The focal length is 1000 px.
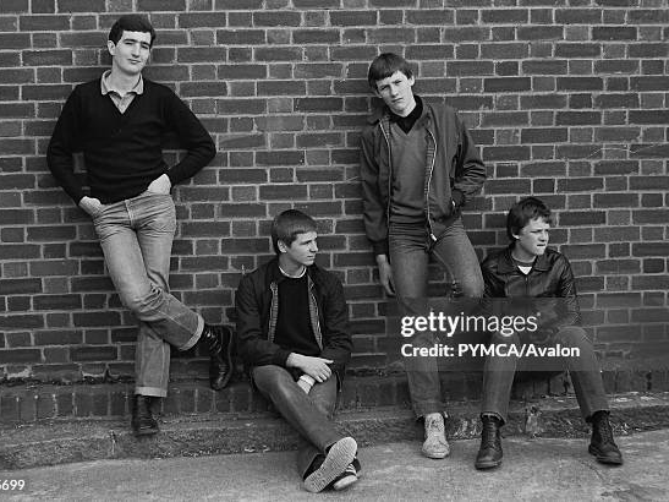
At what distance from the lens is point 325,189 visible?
521cm

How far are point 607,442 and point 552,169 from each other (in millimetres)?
1469

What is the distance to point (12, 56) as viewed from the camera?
4.98 metres

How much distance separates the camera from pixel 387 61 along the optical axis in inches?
194

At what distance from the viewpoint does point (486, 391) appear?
15.5 ft

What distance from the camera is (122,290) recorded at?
4.81 meters

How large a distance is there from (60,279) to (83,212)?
368 mm

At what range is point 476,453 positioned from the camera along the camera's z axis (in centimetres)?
485

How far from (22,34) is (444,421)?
2.85 metres

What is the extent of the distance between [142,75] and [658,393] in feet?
10.4

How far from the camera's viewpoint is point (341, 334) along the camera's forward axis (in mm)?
4880

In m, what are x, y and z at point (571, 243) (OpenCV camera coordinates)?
(1.26, -0.04, 5.36)

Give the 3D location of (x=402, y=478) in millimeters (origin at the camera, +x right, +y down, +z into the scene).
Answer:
(310, 1028, 4548)

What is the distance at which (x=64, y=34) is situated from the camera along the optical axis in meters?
4.99

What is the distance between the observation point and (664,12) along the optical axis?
527 cm

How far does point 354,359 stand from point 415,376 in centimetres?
50

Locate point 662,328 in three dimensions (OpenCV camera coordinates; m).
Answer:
(1.76, 0.42, 5.43)

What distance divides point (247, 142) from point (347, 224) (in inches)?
26.5

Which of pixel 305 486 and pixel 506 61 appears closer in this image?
pixel 305 486

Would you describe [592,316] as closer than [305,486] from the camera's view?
No
